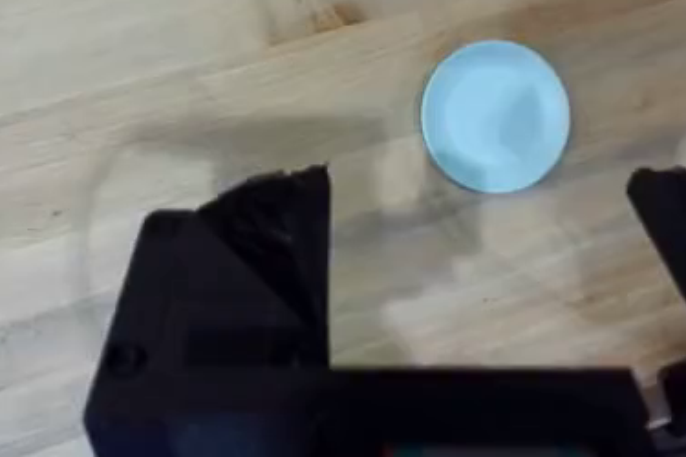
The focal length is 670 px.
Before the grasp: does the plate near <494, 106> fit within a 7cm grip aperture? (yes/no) No
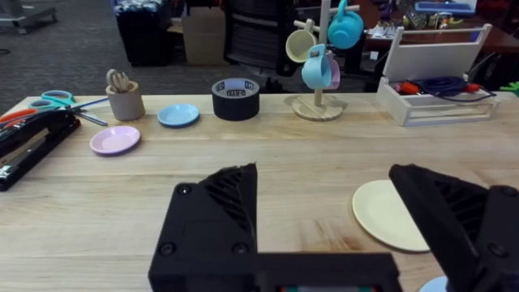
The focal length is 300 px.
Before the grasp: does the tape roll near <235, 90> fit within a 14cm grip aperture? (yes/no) Yes
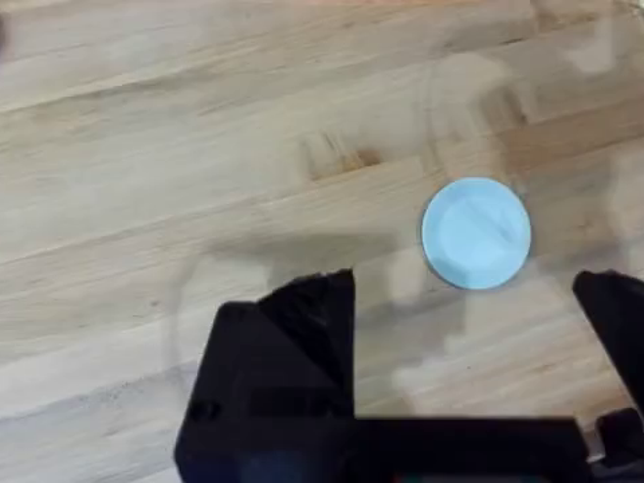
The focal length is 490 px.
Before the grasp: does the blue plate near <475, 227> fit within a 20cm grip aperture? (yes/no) Yes
